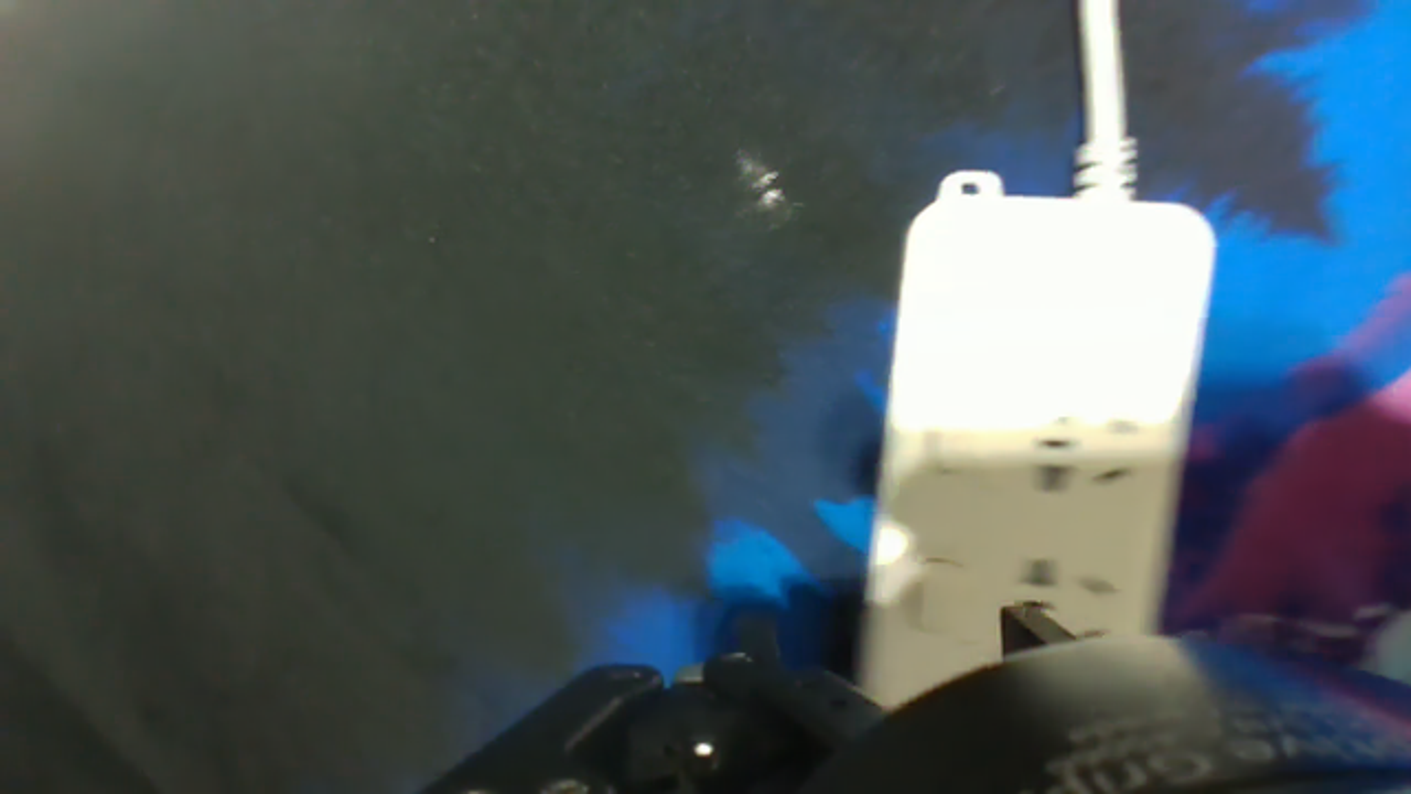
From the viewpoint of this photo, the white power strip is 27 centimetres away.
